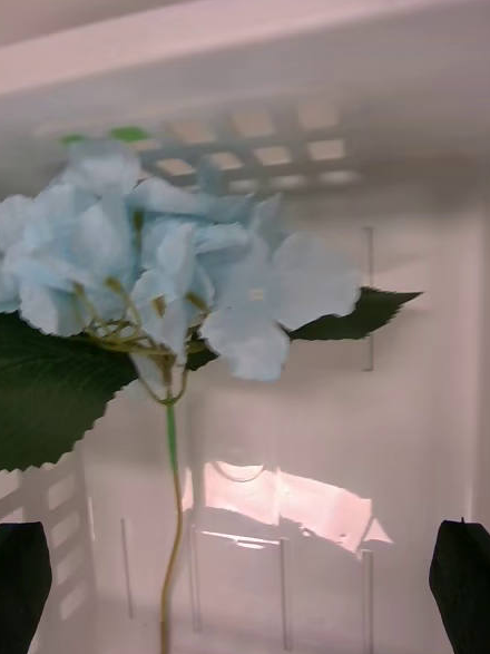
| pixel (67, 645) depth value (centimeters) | 27.8 |
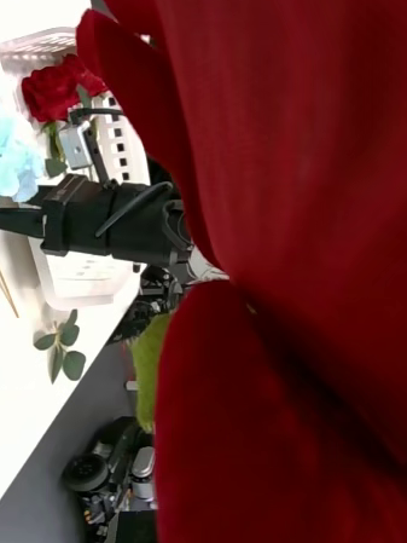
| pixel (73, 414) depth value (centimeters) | 220.1 |
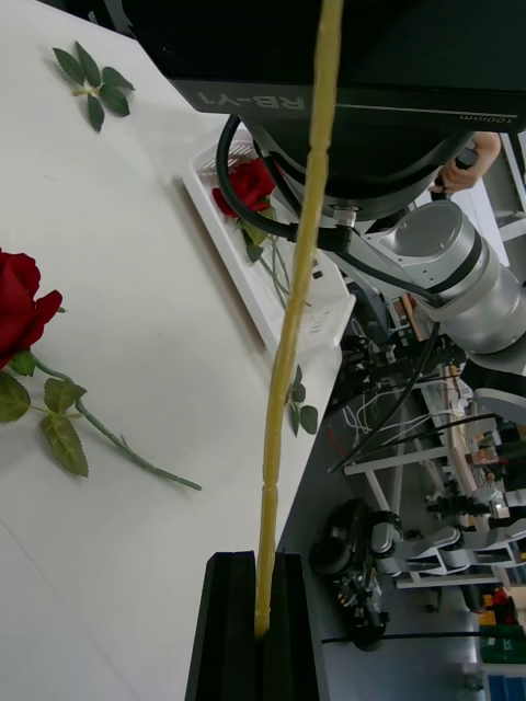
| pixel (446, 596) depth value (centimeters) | 390.0 |
